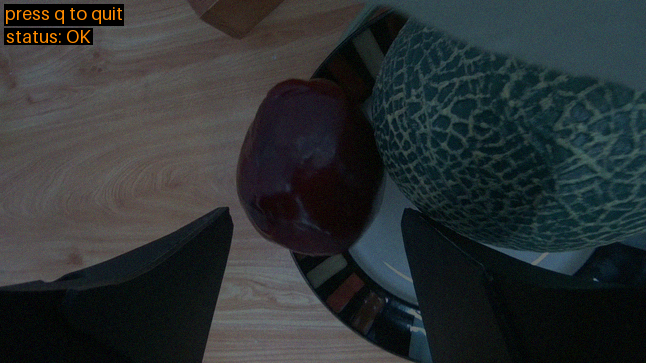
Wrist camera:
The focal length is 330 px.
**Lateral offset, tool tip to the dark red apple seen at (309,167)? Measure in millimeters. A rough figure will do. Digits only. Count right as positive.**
-3

